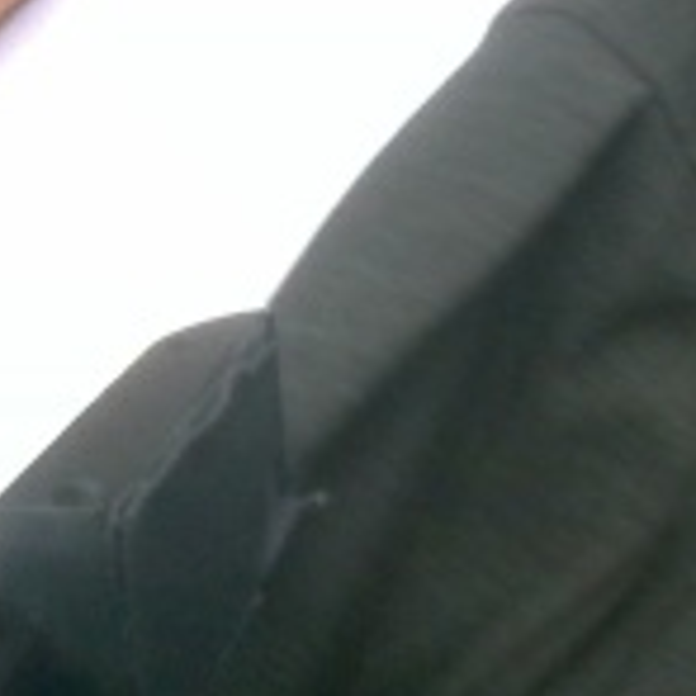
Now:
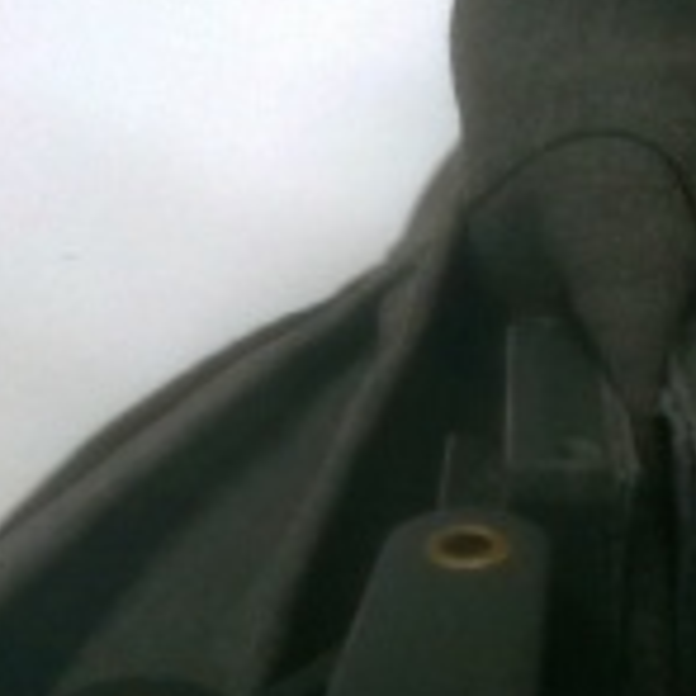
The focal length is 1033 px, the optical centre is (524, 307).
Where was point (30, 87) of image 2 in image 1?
out of view
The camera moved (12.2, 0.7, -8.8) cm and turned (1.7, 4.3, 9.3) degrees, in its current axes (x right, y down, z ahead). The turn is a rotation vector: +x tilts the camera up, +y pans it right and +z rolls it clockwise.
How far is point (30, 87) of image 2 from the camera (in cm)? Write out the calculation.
Same point in image 1: out of view, so can't triangulate
Depth by eye ≈ 34.4 cm
